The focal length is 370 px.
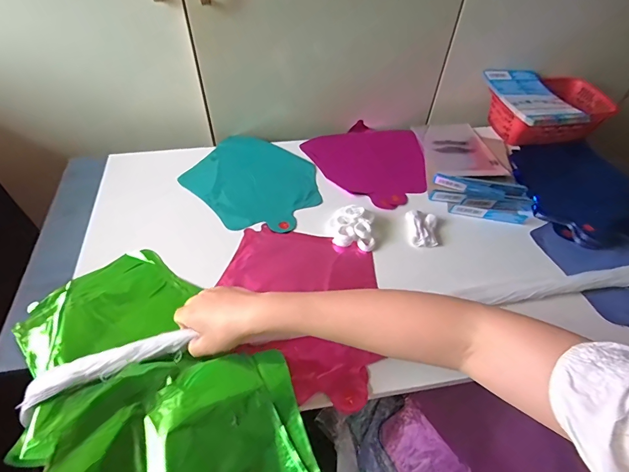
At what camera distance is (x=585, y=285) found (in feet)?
1.752

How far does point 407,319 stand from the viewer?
331 mm

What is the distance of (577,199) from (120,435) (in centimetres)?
102.2

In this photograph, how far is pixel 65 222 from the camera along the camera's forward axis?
60.0 cm

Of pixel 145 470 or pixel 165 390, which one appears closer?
pixel 145 470

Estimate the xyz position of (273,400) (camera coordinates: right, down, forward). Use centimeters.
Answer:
(-3.9, 15.8, 35.3)

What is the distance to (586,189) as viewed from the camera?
84.3 centimetres

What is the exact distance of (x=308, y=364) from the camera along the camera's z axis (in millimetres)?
447

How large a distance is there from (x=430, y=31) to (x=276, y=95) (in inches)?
13.57

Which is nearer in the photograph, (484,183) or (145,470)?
(145,470)

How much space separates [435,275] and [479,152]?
334mm

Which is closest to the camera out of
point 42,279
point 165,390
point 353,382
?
point 165,390

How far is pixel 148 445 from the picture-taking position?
1.091 feet

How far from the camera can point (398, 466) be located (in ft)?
1.524

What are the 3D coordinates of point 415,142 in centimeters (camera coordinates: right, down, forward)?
(20.3, -18.9, 74.2)

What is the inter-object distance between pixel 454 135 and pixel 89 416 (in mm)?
763

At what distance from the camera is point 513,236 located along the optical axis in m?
0.592

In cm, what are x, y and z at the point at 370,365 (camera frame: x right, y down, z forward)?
(6.6, 15.2, 43.2)

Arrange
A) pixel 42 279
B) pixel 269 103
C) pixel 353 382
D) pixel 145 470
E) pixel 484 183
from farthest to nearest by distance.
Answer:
pixel 269 103 → pixel 484 183 → pixel 42 279 → pixel 353 382 → pixel 145 470

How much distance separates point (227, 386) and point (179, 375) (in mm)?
54

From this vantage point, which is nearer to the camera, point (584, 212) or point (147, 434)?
point (147, 434)

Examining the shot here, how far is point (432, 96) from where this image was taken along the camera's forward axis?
31.22 inches

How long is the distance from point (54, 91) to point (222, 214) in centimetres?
45.4
